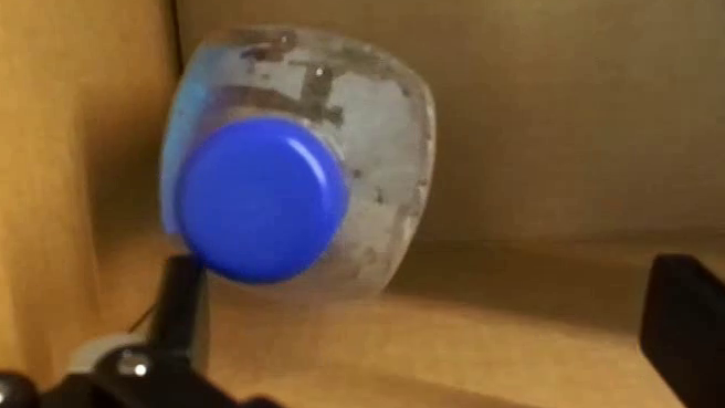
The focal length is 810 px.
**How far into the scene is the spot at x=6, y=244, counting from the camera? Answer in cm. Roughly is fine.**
Close to 17 centimeters.

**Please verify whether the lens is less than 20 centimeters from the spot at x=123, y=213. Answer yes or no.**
No.

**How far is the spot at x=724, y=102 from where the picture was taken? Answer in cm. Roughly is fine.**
Roughly 31 centimeters from the viewpoint.

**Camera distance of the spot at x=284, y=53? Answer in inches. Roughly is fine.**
7 inches, roughly.

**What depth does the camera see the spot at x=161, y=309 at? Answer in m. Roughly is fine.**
Close to 0.13 meters.

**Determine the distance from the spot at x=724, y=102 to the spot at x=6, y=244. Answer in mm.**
I get 252 millimeters.

